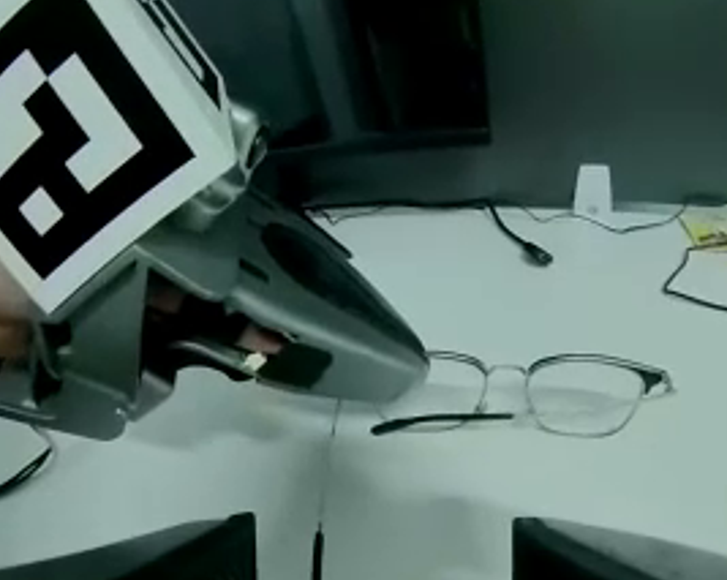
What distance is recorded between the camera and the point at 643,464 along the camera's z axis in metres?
0.166

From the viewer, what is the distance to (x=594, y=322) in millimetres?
272

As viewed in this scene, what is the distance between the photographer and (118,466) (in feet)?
0.744

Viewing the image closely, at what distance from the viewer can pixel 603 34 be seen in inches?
13.82

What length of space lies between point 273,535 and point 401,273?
0.271 metres

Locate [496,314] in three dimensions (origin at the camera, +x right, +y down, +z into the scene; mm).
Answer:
(102, 18, 305)

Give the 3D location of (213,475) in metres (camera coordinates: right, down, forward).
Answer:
(-0.085, 0.104, 0.213)

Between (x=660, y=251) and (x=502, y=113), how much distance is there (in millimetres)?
229

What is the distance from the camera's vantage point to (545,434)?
0.198 m

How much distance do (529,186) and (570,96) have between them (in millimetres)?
116

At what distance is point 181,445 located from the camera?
0.781 ft

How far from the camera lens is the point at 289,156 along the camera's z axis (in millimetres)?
486

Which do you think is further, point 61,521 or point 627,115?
point 627,115

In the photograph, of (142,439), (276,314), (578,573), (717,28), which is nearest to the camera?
(578,573)

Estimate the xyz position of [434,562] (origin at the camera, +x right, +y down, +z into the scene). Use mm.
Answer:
(29, 113, 150)

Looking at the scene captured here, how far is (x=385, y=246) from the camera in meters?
0.467

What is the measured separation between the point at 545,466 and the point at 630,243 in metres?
0.295

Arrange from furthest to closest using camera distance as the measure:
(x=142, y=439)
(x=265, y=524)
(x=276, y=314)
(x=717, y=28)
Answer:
(x=717, y=28)
(x=142, y=439)
(x=265, y=524)
(x=276, y=314)

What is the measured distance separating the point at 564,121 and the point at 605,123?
0.045 m

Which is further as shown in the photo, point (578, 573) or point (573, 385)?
point (573, 385)

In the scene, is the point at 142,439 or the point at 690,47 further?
the point at 690,47

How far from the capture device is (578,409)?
0.207 m

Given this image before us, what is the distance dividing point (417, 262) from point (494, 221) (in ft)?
0.429
